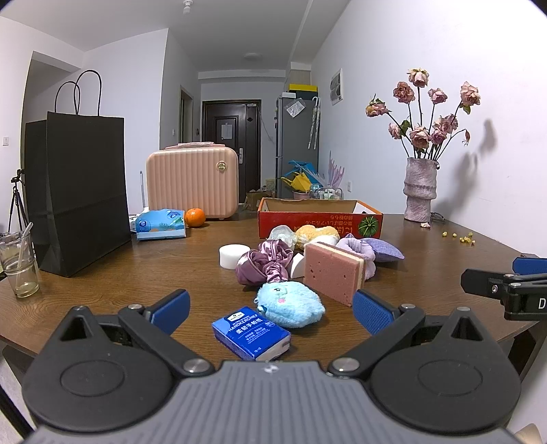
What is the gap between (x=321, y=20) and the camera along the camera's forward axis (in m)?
2.127

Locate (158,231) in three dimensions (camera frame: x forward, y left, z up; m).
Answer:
(0.622, 0.298, -0.007)

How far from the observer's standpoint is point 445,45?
2.382 ft

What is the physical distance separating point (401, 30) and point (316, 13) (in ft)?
4.920

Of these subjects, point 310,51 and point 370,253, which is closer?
point 370,253

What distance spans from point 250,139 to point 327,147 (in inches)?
96.98

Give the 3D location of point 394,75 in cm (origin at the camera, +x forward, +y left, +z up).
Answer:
(126.0, -76.4, 96.3)

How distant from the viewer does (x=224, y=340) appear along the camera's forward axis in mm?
263

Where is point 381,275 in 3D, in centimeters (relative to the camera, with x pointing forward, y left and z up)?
(44.9, -20.7, -8.9)

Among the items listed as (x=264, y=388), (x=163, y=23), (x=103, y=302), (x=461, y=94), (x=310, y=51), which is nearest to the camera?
(x=264, y=388)

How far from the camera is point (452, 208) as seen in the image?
2.962 feet

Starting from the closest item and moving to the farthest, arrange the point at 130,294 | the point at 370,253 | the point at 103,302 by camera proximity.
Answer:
1. the point at 103,302
2. the point at 130,294
3. the point at 370,253

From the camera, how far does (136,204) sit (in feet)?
9.528

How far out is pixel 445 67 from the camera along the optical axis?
0.780m

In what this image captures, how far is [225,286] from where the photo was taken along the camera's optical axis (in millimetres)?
413

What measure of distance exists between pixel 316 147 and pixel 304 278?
10.477ft

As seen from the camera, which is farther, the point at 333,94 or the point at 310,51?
the point at 310,51

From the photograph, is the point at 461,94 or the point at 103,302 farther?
the point at 461,94

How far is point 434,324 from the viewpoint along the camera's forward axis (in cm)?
8.1

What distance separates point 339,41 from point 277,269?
275.4cm

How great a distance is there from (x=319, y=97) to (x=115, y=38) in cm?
297.1

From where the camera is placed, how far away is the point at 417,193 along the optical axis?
2.747ft

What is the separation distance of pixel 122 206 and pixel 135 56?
3.100m
